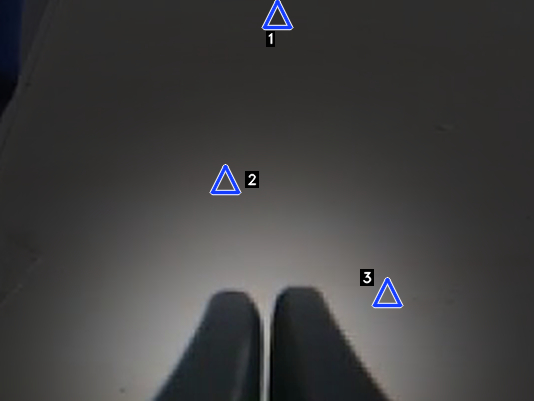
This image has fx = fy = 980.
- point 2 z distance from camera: 15.8 inches.
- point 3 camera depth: 13.9 inches.
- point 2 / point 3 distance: 3.4 inches.
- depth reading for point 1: 19.6 inches.
